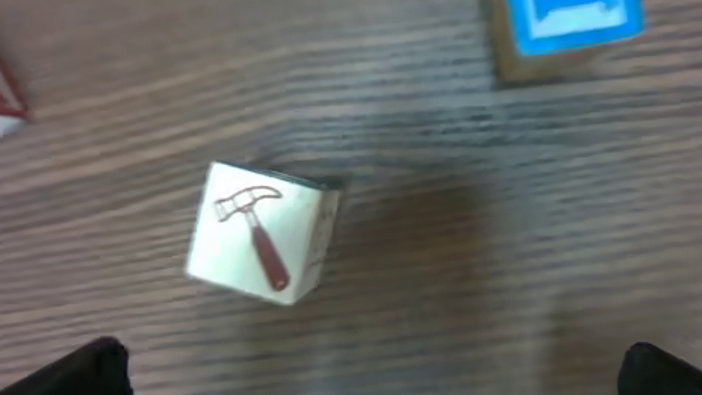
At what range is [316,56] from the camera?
0.15 meters

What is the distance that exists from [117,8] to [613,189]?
0.546 feet

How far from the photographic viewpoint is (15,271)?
171mm

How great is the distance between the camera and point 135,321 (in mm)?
164

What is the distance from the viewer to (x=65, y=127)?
0.17 m

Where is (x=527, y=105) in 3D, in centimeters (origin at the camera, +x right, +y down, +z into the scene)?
(5.3, -2.8, 14.3)

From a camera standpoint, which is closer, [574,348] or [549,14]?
[549,14]

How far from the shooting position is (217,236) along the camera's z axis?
0.13 meters

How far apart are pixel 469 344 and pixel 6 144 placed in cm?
16.5

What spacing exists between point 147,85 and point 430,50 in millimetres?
91

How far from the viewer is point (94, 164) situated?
0.17 m

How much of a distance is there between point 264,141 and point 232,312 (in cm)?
5.5

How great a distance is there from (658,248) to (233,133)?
0.439ft

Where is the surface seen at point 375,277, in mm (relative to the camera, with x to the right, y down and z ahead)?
(8, 25, 152)

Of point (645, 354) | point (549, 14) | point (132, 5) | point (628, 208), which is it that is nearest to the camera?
point (645, 354)

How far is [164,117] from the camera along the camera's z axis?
0.16 meters

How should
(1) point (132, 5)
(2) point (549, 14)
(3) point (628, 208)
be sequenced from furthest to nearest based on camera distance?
(1) point (132, 5)
(3) point (628, 208)
(2) point (549, 14)

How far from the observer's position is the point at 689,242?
13.7 centimetres

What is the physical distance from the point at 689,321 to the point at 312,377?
0.11 metres

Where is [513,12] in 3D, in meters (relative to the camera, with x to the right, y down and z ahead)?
(0.039, -0.045, 0.115)

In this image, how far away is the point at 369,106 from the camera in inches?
5.94

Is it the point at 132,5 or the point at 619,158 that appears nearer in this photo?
the point at 619,158

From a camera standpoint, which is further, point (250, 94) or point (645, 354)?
point (250, 94)
